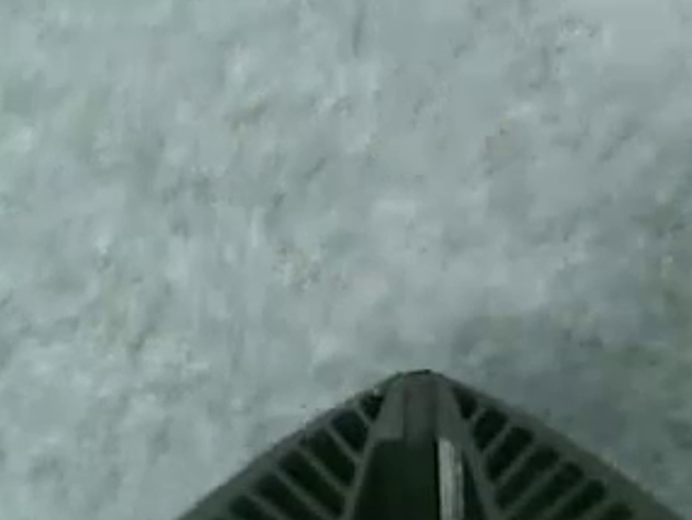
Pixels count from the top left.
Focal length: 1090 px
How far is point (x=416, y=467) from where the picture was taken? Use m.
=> Looks like 0.12m.
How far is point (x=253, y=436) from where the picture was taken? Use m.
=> Looks like 0.18m.
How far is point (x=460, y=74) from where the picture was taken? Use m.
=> Looks like 0.21m.
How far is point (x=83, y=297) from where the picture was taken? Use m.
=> Looks like 0.19m.
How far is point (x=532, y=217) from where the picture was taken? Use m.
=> Looks like 0.19m.
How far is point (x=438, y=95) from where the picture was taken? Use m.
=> Looks like 0.21m.
